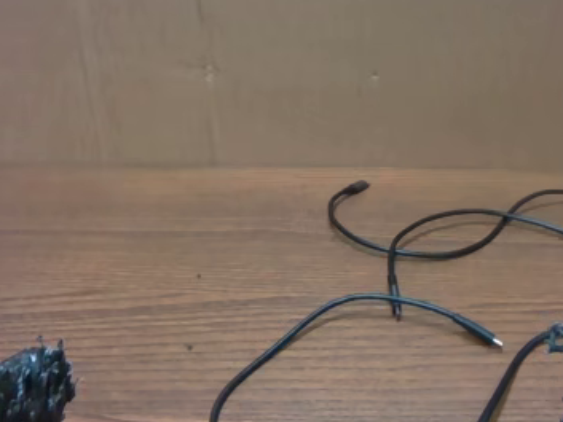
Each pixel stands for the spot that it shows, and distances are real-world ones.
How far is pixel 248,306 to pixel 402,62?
Around 13.0 inches, point to point.
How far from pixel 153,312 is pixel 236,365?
Estimated: 3.5 inches.
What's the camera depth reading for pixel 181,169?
Roughly 25.6 inches from the viewpoint.
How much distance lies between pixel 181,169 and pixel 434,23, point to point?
About 13.6 inches apart.
